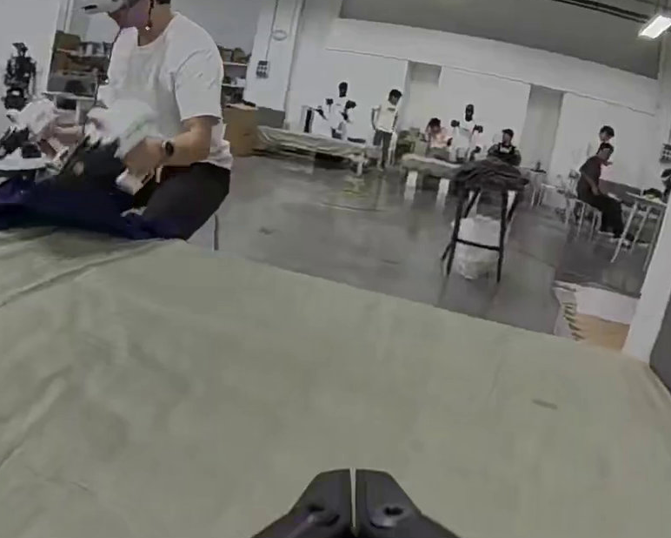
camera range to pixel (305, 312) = 89 centimetres
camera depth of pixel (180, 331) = 72 centimetres
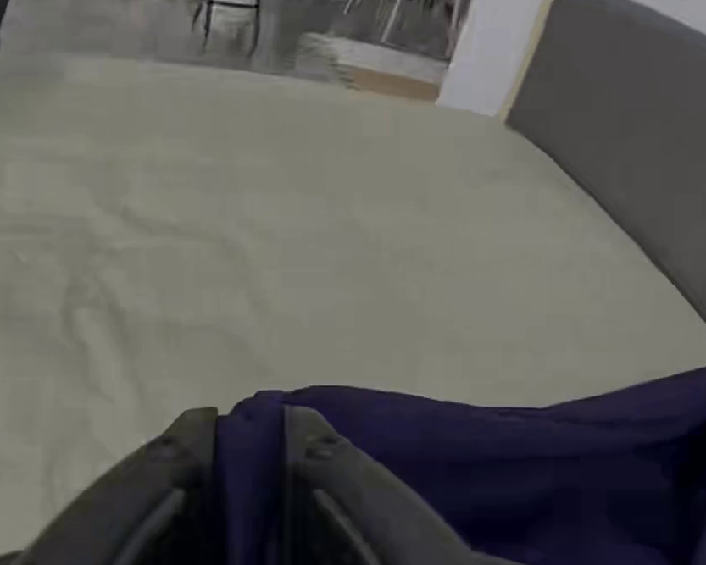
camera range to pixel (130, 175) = 47 centimetres
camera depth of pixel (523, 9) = 116 centimetres
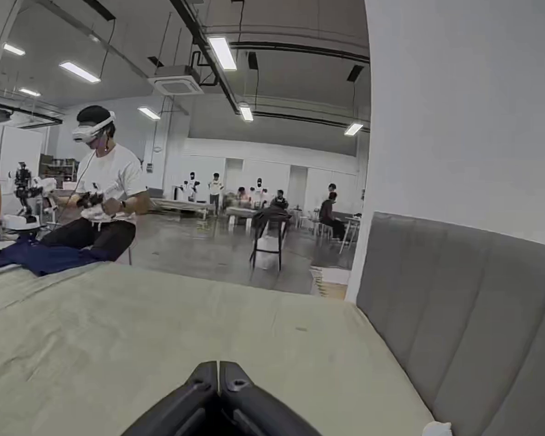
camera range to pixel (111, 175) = 129 centimetres
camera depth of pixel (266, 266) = 320 centimetres
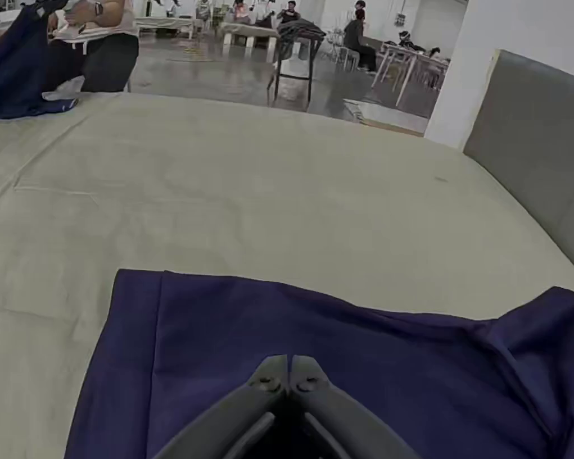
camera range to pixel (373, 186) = 58 centimetres
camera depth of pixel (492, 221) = 58 centimetres
